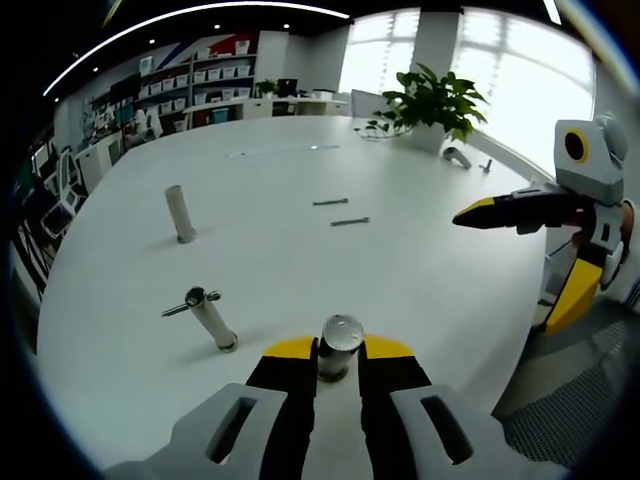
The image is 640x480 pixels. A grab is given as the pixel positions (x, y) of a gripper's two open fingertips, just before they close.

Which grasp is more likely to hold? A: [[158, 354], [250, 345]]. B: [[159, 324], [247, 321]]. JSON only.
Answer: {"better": "B", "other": "slips"}

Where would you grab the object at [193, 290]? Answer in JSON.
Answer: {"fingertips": [[189, 351], [234, 299]]}

